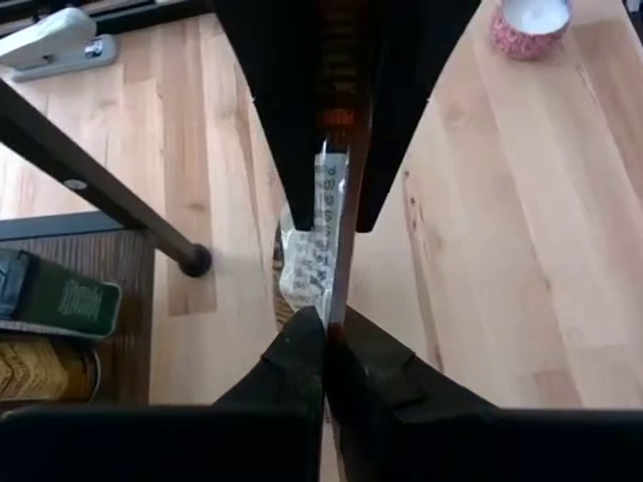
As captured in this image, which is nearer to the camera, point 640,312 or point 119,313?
point 119,313

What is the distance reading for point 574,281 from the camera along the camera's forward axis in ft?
1.161

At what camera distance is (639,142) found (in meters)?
0.385

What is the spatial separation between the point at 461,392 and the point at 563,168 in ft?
1.241

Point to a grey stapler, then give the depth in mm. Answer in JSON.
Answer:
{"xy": [55, 38], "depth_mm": 422}

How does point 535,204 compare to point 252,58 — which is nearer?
point 252,58

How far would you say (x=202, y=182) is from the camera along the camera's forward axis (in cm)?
40.5

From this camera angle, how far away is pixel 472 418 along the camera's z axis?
0.127 feet

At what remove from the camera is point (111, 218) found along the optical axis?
27.2 cm

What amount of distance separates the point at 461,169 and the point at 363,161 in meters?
0.324

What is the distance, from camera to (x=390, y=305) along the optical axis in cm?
35.8

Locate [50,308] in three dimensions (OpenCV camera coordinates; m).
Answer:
(-0.129, 0.032, 0.195)

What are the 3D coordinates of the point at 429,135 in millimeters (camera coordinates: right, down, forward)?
(97, -95, 403)

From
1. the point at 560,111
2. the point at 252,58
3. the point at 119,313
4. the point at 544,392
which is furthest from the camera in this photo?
the point at 560,111

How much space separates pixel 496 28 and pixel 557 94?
0.269ft

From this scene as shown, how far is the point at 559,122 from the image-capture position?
1.304 feet

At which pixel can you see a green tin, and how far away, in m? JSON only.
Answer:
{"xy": [28, 297], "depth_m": 0.182}

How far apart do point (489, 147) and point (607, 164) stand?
0.094 meters

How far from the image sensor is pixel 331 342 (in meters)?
0.086
